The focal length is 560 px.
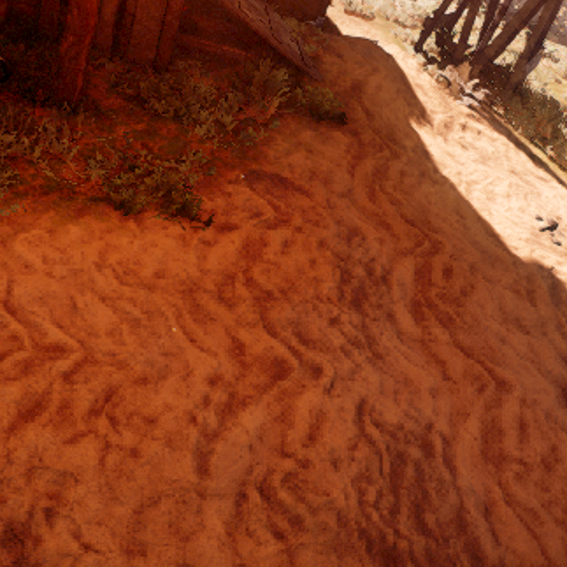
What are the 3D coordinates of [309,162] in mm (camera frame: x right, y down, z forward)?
(249, -1126, 5026)

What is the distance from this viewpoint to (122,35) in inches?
195

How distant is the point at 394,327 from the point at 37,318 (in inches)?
85.3

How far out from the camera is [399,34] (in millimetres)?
8996

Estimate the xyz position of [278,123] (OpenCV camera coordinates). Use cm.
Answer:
(-4, -154, 520)

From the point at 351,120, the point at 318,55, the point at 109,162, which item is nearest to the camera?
the point at 109,162

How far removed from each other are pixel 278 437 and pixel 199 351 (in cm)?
63

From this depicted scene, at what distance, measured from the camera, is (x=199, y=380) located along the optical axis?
3.13 meters

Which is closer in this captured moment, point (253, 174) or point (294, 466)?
point (294, 466)

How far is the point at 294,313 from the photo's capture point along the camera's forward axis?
3.70 meters

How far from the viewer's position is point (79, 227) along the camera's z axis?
3.59 m

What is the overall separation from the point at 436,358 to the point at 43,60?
3987 mm

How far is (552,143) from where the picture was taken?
7458 millimetres

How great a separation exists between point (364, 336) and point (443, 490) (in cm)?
102

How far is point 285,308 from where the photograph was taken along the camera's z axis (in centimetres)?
370

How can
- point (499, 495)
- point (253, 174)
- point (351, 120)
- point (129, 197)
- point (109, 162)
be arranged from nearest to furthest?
1. point (499, 495)
2. point (129, 197)
3. point (109, 162)
4. point (253, 174)
5. point (351, 120)

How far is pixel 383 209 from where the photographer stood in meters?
4.89

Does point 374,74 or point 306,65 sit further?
point 374,74

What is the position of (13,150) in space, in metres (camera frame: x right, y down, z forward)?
(-1.74, -0.89, 3.77)

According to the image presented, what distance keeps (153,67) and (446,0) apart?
5011mm

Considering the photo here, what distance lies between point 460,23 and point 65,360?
37.8 feet

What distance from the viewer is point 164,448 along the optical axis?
2.82 m

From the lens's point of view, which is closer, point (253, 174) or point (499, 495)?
point (499, 495)
